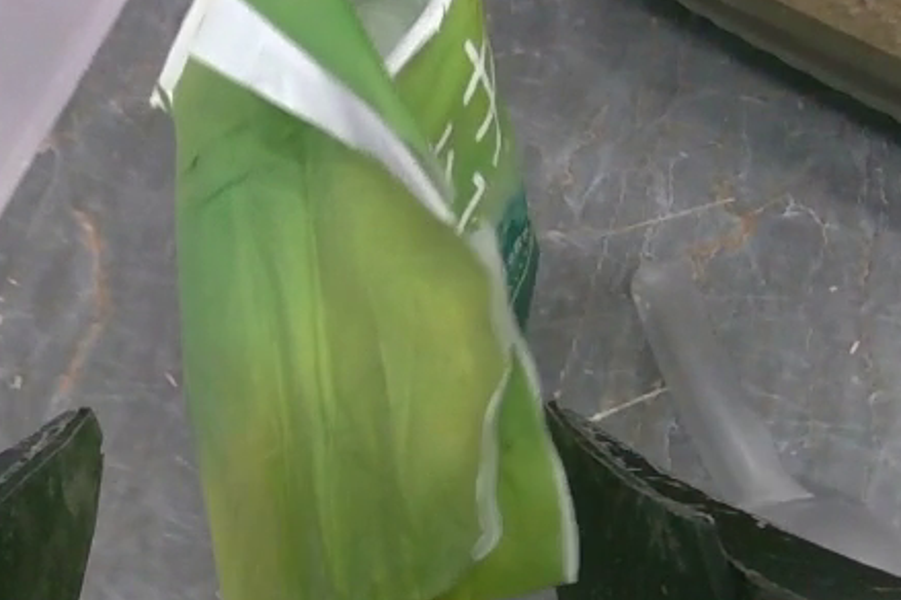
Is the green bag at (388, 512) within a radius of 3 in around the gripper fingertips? yes
